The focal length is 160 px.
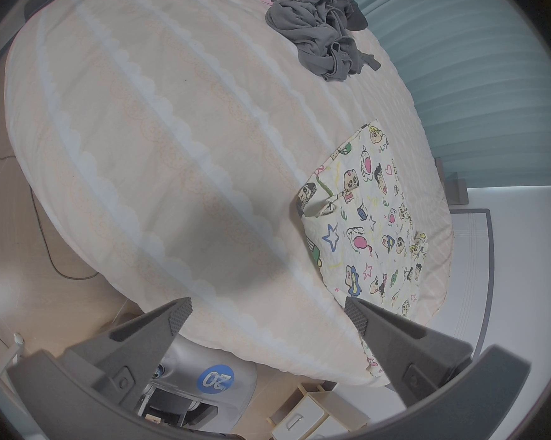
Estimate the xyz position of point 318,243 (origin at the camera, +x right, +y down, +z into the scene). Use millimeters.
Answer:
(41, 23, 154)

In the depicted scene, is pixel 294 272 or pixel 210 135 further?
pixel 294 272

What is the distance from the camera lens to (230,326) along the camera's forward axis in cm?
13.9

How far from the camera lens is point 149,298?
10.7 centimetres

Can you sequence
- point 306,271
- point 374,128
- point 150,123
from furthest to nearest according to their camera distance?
point 374,128 → point 306,271 → point 150,123

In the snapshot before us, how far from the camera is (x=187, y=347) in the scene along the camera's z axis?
0.873 feet

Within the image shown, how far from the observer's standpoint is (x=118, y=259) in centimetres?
9.2

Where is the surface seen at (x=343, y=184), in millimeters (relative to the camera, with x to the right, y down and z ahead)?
(92, -48, 212)

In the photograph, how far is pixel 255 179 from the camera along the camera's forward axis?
0.15 m

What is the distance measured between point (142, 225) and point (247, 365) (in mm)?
456

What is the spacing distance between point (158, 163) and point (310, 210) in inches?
6.13

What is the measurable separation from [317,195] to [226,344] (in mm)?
199

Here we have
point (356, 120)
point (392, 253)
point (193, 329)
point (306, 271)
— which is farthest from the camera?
point (392, 253)

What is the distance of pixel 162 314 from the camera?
0.200ft

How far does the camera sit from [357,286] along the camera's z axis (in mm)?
193

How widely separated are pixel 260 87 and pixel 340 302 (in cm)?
29.4

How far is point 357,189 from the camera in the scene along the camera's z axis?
0.21m

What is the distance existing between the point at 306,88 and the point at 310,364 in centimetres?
41.9

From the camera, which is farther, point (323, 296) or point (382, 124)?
point (382, 124)

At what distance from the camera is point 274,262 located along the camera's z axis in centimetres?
16.1

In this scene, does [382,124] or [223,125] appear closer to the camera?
[223,125]

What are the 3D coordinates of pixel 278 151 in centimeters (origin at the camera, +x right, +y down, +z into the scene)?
(0.3, -7.4, 16.7)

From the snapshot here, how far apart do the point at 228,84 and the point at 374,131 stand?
297 mm
